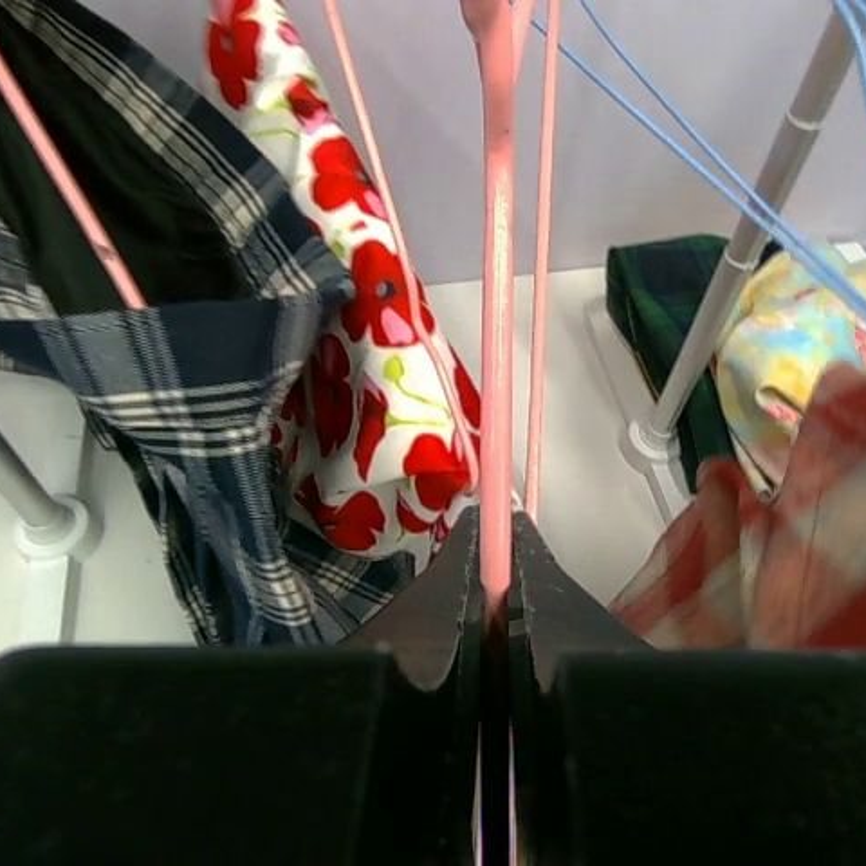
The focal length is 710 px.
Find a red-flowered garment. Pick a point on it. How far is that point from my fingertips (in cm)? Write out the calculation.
Where the fingertips would meet: pixel (502, 531), depth ≈ 14.9 cm
Red-flowered garment: pixel (367, 433), depth ≈ 33.4 cm
Ahead = object depth − fingertip depth = 33.4 − 14.9 = 18.5 cm
Right of the fingertips ≈ -6.6 cm
Down from the fingertips ≈ -2.2 cm
Distance = √(ahead² + right² + down²) = √(18.5² + (-6.6)² + (-2.2)²) = 19.8 cm
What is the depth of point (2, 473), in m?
0.477
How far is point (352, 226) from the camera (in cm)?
34.6
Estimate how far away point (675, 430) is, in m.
0.640
